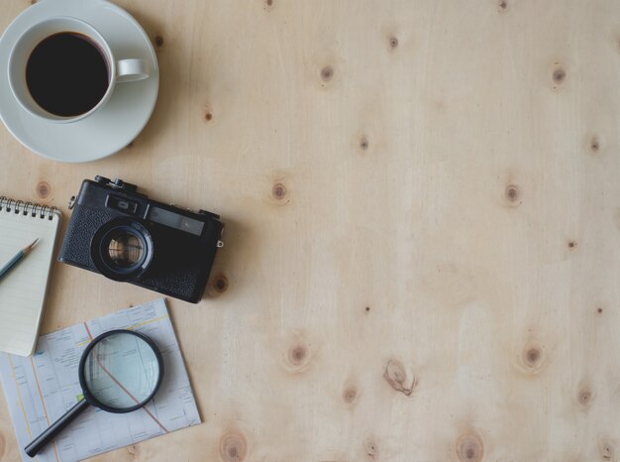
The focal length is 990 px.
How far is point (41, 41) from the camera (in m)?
0.871
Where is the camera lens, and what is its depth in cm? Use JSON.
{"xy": [122, 249], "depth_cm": 90.4}
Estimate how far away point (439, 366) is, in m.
0.946
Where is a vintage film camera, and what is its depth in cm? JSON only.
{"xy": [142, 240], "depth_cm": 88.2}
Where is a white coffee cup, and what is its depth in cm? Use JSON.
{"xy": [67, 27], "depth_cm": 86.8}
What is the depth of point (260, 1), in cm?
92.8
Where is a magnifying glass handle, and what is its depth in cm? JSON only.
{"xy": [55, 428], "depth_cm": 91.8}
